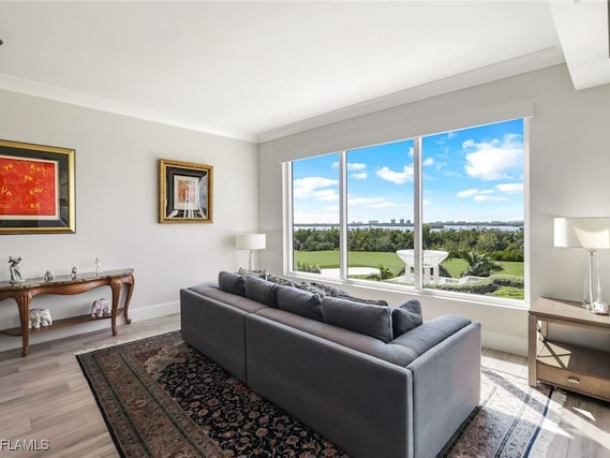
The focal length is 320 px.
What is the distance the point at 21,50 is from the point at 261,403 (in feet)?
11.6

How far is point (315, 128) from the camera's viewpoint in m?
4.71

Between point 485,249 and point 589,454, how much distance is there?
1941 mm

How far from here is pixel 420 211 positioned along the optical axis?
12.2ft

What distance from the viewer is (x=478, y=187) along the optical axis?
3.32 meters

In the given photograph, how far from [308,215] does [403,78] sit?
2479 mm

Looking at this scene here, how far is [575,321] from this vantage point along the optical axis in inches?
85.1

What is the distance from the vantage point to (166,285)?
15.0 ft

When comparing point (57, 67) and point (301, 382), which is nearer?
point (301, 382)

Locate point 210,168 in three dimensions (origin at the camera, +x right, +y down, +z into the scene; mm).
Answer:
(-1454, -933, 4979)

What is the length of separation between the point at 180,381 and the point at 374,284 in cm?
252

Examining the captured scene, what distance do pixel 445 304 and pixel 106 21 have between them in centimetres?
394

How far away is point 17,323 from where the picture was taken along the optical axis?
3483 millimetres

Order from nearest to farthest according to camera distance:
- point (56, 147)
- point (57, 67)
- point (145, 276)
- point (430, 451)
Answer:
point (430, 451)
point (57, 67)
point (56, 147)
point (145, 276)

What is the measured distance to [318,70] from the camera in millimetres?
3104

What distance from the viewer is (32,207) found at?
355 cm

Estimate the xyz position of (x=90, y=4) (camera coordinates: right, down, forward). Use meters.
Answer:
(-1.45, -1.52, 2.21)

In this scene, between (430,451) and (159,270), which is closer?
(430,451)

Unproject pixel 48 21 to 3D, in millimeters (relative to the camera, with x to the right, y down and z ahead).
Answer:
(-1885, -1527, 2421)

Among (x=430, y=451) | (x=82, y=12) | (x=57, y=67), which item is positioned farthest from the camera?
(x=57, y=67)

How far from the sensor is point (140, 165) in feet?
14.1

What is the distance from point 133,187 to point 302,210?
95.1 inches

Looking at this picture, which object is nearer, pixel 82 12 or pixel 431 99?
pixel 82 12
